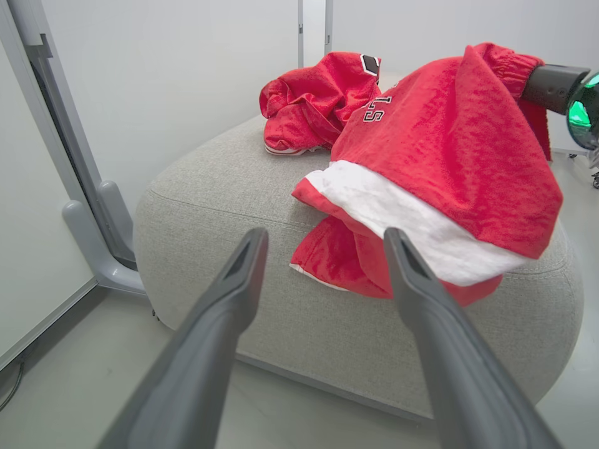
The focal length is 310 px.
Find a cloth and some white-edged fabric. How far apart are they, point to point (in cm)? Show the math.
Cloth: pixel (309, 100), depth: about 37.3 cm
White-edged fabric: pixel (464, 259), depth: about 16.7 cm
Gap across the image: about 19.4 cm
Depth gap = 37.3 - 16.7 = 20.6 cm
Total distance = sqrt(gap across the image^2 + depth gap^2) = sqrt(19.4^2 + 20.6^2) = 28.3 cm
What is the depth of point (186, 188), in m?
0.376
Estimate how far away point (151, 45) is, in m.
0.624
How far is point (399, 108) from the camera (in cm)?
20.8
